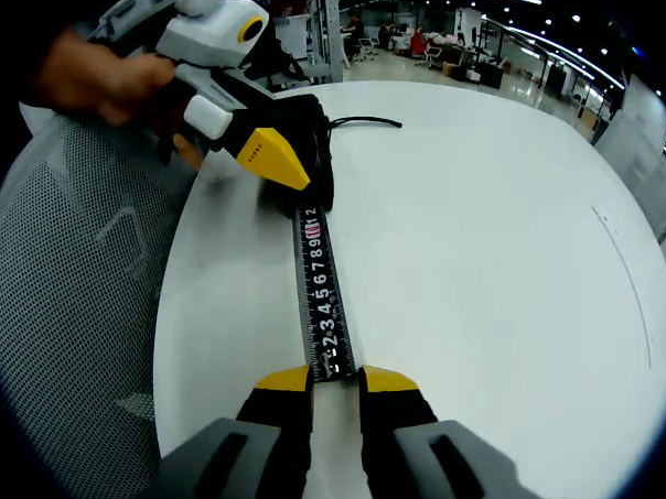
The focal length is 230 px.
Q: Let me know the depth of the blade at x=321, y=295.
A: 5.3 inches
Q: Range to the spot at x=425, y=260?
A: 6.4 inches
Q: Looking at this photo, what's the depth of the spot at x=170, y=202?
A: 8.9 inches
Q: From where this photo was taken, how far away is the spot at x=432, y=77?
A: 108.8 inches
